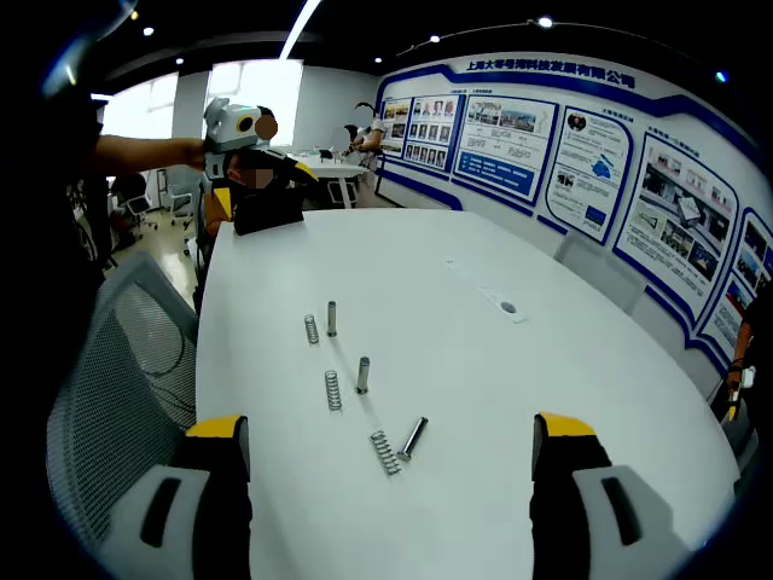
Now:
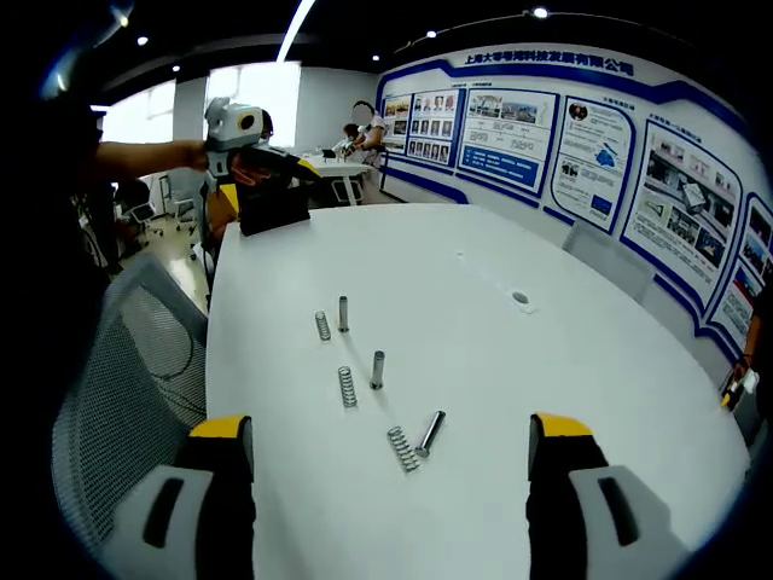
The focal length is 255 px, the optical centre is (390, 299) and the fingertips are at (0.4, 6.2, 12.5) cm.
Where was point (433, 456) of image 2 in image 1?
[414, 460]
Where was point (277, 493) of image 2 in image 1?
[267, 493]
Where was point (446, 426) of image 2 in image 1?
[428, 432]
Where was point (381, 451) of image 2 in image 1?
[364, 454]
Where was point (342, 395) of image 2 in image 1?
[328, 399]
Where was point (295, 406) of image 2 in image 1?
[283, 408]
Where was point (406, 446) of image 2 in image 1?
[388, 450]
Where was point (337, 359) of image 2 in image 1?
[324, 363]
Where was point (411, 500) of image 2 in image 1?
[396, 503]
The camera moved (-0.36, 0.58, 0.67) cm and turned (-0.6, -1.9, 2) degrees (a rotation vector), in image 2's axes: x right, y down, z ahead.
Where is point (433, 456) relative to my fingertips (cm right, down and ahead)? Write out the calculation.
In image 1: (414, 460)
Lens distortion: too large to triangulate
Estimated depth ≈ 23.0 cm
Right of the camera ≈ 4.5 cm
Down from the camera ≈ 16.6 cm
From the fingertips = (right, down, depth) - fingertips = (4.5, 16.6, 23.0) - (0.4, 6.2, 12.5) = (4.1, 10.4, 10.5) cm
Would closing now pinch that exact spot? no
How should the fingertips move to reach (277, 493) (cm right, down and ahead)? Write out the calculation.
In image 1: (267, 493)
Lens distortion: too large to triangulate
Estimated depth ≈ 17.3 cm
Right of the camera ≈ -10.9 cm
Down from the camera ≈ 18.6 cm
From the fingertips = (right, down, depth) - fingertips = (-10.9, 18.6, 17.3) - (0.4, 6.2, 12.5) = (-11.3, 12.4, 4.8) cm
Would closing now pinch that exact spot? no
